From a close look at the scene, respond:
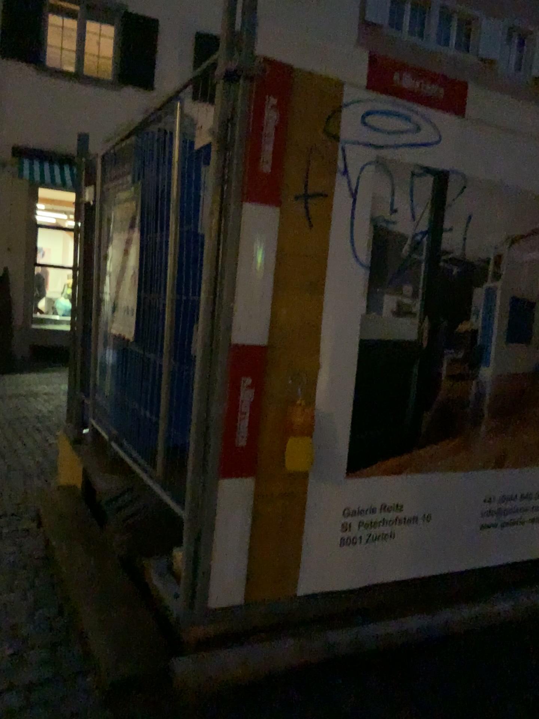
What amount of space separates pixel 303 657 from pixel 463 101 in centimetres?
237

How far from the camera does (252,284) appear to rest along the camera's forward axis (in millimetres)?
2152

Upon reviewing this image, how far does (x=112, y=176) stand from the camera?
4020 millimetres

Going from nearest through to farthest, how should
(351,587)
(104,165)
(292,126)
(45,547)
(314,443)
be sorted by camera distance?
(292,126)
(314,443)
(351,587)
(45,547)
(104,165)

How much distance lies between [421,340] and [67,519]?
2.28m

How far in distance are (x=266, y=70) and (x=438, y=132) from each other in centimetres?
81

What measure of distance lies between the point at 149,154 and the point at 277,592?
2.20 meters

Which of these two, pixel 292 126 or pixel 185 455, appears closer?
pixel 292 126

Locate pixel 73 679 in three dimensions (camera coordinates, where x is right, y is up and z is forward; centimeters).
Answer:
(-77, -129, 236)

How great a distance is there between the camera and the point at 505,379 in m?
2.78

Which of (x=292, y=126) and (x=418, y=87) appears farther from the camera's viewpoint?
(x=418, y=87)

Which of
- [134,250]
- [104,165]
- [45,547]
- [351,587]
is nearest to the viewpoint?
[351,587]

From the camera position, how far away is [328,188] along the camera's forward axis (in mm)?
2250

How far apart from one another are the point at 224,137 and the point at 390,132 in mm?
689

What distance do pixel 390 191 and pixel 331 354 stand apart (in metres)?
0.70

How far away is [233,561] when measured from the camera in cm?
225

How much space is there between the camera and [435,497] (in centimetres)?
269

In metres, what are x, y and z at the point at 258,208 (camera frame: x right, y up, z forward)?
(-0.04, 0.51, 2.12)

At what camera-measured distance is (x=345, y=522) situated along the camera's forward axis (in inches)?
97.1

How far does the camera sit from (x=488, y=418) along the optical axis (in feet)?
9.10

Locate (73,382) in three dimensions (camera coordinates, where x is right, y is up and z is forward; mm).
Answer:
(-1542, -239, 4727)

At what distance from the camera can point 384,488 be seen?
8.34 ft
